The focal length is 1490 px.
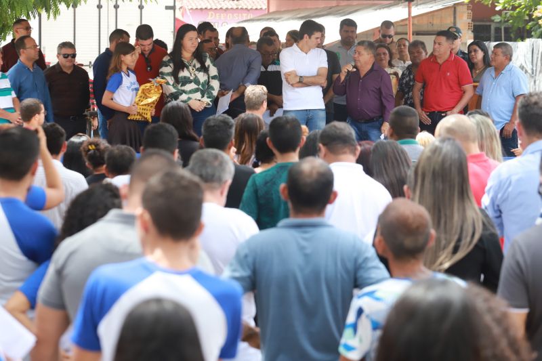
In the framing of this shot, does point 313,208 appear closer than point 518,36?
Yes

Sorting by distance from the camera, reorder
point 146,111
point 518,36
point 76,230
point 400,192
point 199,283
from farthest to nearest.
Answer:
point 518,36 → point 146,111 → point 400,192 → point 76,230 → point 199,283

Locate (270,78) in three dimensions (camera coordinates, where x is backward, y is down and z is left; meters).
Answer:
(-19.67, -1.34, 0.00)

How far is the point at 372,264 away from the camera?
6294 mm

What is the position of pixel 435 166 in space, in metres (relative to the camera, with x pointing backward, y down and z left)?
(-7.28, -0.07, -0.80)

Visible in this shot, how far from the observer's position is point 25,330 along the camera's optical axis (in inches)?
211

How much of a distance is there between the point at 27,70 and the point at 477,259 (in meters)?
11.7

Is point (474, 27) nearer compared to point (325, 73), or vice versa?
point (325, 73)

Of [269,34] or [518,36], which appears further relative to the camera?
[518,36]

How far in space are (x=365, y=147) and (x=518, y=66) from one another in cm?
1870

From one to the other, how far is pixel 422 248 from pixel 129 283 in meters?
1.37

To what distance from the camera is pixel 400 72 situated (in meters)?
21.5

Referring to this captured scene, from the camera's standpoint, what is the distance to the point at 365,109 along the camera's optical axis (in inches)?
711

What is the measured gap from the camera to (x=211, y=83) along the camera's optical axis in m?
17.3

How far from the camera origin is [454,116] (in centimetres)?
1001

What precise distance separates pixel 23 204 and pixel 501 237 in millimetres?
3817

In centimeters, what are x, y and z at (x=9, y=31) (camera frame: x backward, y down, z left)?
(-1917, -192, 337)

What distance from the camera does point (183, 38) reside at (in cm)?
1701

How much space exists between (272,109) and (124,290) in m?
14.7

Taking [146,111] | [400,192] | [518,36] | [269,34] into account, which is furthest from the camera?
[518,36]

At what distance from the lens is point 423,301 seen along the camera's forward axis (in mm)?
3175

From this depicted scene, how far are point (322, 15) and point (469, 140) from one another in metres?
21.1

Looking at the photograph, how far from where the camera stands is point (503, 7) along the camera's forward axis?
113ft
